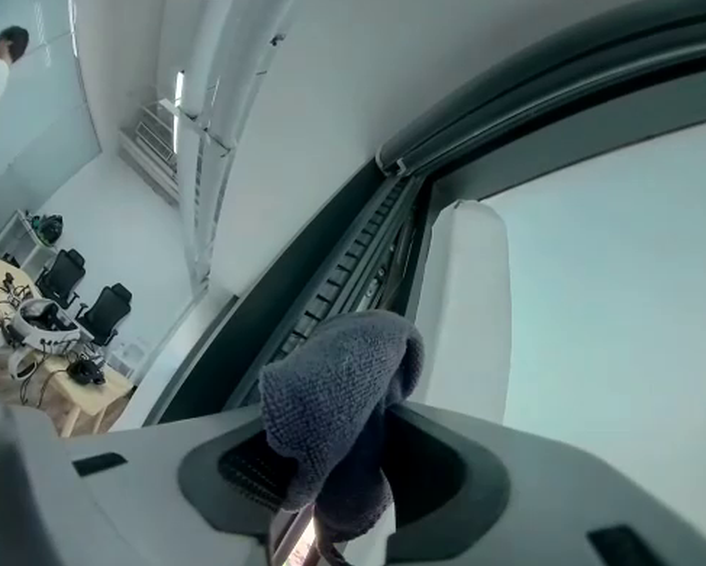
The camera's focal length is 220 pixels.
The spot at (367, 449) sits 3.2 inches from the camera.
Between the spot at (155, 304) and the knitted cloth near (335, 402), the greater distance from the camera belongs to the spot at (155, 304).
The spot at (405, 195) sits 8.9 inches from the camera.
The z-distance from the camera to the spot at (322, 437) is 2.4 inches.
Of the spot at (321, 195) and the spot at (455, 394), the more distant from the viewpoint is the spot at (321, 195).
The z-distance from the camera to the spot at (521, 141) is 6.5 inches.
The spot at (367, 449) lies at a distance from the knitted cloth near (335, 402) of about 1.6 inches.
